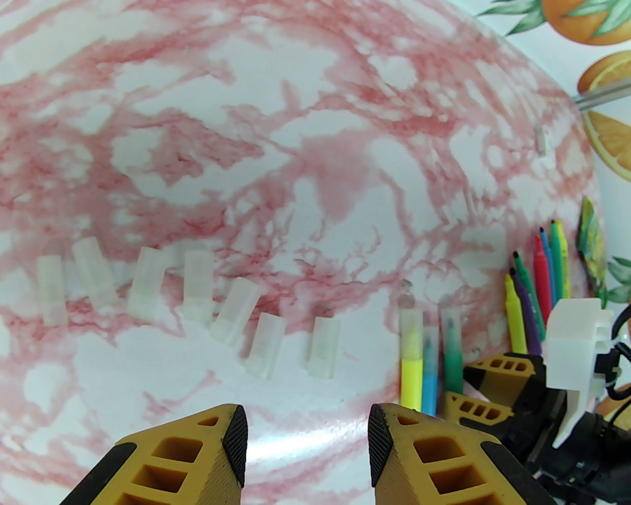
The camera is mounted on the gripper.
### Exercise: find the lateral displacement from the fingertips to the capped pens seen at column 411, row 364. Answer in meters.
right by 0.081 meters

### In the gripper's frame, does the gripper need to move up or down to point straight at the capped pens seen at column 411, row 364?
down

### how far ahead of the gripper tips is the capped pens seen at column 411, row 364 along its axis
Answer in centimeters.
9.0 centimeters

